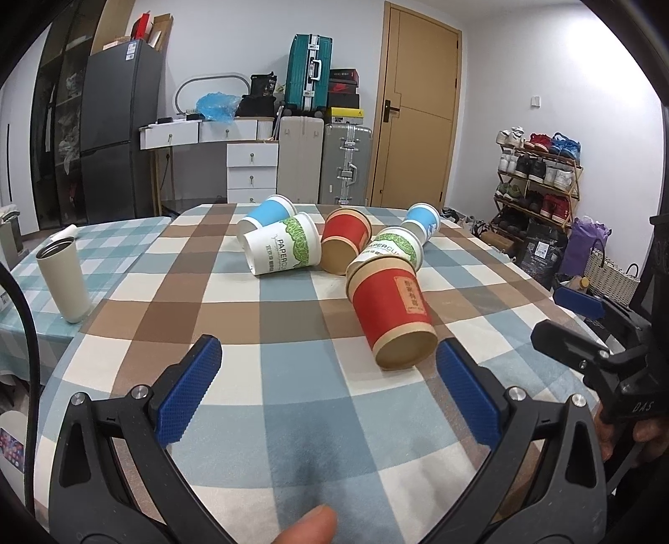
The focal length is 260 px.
Could you figure out which of the shoe rack seen at 539,179 and the red cup seen at 391,314 is farther away?

the shoe rack

distance from camera to the spot at pixel 382,287?

around 0.24 meters

What's the z-distance of the checked tablecloth seen at 292,401 from the camera?

around 0.19 meters

Is distance camera to the spot at pixel 177,184 smaller than 1.4 meters? True or false?

false

Is the spot at pixel 296,67 less than 2.9 meters away from where the picture was taken? True or false?

true

